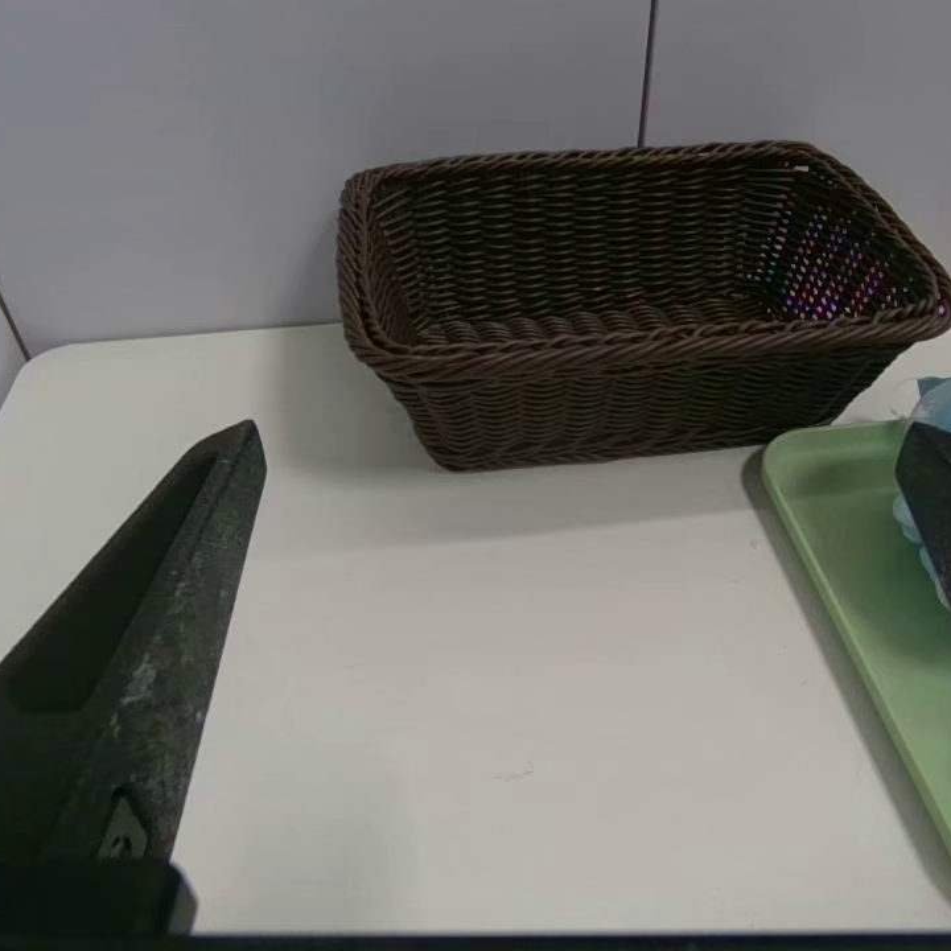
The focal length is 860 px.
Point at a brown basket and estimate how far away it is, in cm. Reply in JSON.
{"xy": [638, 299], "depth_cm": 56.8}
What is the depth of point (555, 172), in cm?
51.1
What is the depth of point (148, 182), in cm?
49.9
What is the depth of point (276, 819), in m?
0.324
